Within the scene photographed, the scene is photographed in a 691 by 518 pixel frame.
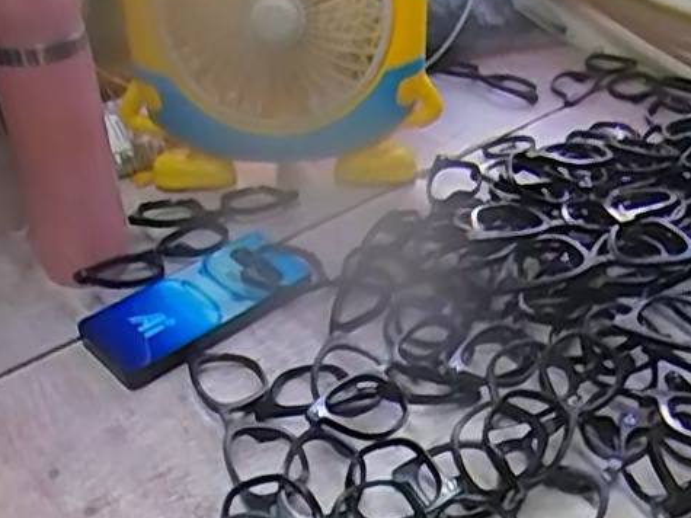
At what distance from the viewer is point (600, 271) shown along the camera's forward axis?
0.559m

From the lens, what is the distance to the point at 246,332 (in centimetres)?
58.3

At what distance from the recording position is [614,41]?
3.197 ft

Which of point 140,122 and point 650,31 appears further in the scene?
point 650,31

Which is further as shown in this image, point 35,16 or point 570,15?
point 570,15

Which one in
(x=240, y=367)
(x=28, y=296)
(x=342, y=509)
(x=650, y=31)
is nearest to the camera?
(x=342, y=509)

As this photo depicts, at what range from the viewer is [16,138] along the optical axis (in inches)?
24.27

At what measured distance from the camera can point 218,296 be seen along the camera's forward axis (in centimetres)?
60.0

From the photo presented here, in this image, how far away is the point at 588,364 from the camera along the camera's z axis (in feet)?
1.711

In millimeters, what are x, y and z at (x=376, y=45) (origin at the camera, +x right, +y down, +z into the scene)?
(24, -170, 664)

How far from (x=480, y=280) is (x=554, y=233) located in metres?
0.062

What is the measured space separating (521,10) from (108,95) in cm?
47.4

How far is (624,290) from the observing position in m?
0.572

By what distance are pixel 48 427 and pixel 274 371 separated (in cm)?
14.4

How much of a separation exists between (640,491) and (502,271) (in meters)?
0.178

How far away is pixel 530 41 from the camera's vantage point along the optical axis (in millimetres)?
971

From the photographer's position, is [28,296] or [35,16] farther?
[28,296]

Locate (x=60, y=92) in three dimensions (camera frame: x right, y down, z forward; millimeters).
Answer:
(-196, -115, 576)

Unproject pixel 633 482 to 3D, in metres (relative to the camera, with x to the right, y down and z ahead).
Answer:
(0.168, 0.130, 0.484)

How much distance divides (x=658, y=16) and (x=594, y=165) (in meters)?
0.379

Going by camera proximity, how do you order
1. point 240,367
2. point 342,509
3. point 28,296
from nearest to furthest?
point 342,509 < point 240,367 < point 28,296

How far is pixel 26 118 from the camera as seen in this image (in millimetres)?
582

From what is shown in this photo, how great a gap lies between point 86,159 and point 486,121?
0.394 meters
